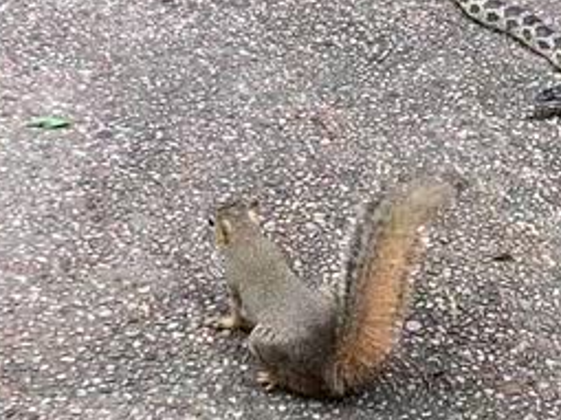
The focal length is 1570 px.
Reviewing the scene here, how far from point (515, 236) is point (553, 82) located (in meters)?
0.76

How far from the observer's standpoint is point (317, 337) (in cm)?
332

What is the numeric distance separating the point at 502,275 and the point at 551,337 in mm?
247

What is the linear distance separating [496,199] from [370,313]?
0.92 meters

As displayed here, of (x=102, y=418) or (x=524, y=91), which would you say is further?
(x=524, y=91)

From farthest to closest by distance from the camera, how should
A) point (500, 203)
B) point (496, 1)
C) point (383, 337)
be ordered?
point (496, 1), point (500, 203), point (383, 337)

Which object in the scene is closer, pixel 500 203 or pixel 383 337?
pixel 383 337

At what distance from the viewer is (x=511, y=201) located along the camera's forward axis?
408cm

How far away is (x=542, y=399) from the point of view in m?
3.47

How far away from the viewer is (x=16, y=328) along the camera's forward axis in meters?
3.68

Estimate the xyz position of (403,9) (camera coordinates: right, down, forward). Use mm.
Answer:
(388, -631, 4923)

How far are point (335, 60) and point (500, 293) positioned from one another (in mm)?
1160

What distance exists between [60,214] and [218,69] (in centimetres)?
82

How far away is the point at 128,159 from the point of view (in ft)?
13.9

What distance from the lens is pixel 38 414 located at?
135 inches

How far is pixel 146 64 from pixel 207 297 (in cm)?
111

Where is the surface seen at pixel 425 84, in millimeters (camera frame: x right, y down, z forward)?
(424, -366, 4565)

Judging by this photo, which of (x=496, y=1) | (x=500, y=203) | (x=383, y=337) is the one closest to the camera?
(x=383, y=337)

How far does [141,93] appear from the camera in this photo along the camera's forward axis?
14.8 ft

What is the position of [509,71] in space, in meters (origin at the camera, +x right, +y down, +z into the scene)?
(0.68, -0.41, 4.63)

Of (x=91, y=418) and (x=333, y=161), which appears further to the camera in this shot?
(x=333, y=161)

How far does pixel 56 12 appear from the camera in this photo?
4.89 metres

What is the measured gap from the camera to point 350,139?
170 inches
